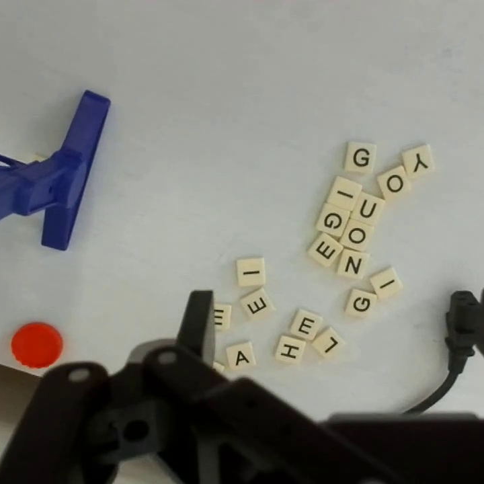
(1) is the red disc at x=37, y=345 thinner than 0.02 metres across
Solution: no
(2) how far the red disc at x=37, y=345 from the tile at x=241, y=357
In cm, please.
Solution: 13.9 centimetres
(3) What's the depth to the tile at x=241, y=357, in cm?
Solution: 35.0 centimetres
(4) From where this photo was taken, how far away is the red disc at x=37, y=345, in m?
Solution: 0.335 metres
